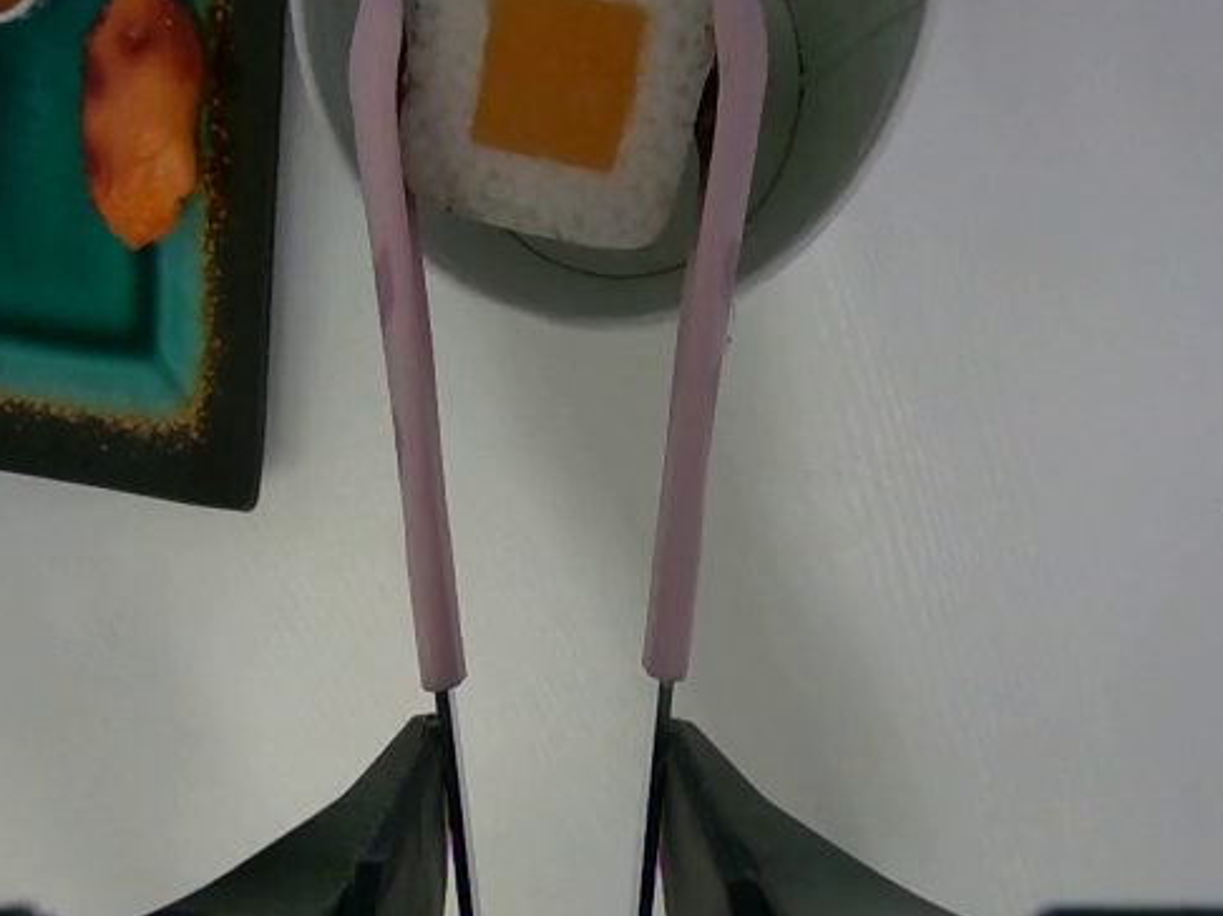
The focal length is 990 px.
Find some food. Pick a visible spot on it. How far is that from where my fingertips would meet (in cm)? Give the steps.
Where the fingertips would meet: pixel (554, 736), depth ≈ 14.9 cm
Food: pixel (144, 49), depth ≈ 27.7 cm
Ahead = object depth − fingertip depth = 27.7 − 14.9 = 12.8 cm
Right of the fingertips ≈ -11.8 cm
Down from the fingertips ≈ -17.8 cm
Total distance = √(ahead² + right² + down²) = √(12.8² + (-11.8)² + (-17.8)²) = 24.9 cm
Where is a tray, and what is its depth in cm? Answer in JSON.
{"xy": [117, 376], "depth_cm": 33.0}
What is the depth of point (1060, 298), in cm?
31.0
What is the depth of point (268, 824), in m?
0.407
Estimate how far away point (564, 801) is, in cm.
39.2
